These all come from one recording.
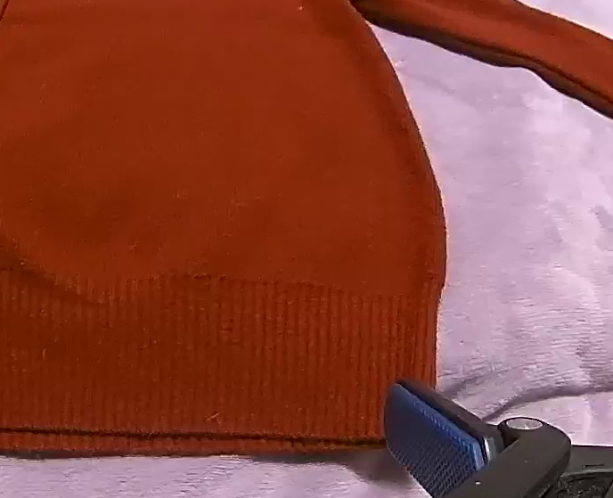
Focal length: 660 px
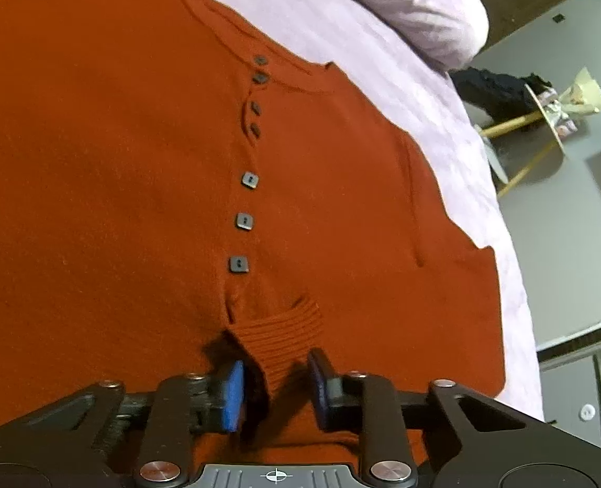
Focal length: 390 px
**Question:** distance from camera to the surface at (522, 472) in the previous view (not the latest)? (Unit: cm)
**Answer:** The camera is 7.8 centimetres from the surface at (522, 472) in the previous view (not the latest).

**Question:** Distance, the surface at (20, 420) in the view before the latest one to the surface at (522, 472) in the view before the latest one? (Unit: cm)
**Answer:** approx 20.7 centimetres

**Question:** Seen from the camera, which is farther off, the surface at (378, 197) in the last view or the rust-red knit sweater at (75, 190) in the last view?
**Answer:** Probably the surface at (378, 197) in the last view.

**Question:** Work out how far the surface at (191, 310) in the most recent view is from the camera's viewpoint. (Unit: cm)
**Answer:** The surface at (191, 310) in the most recent view sits about 16.4 centimetres away.

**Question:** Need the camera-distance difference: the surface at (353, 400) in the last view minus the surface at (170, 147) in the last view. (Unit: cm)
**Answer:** Looks like -9.2 centimetres.

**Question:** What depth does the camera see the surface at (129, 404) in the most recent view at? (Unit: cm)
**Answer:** I'd estimate 8.6 centimetres.

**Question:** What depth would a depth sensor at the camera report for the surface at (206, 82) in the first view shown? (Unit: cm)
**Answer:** About 34.7 centimetres.

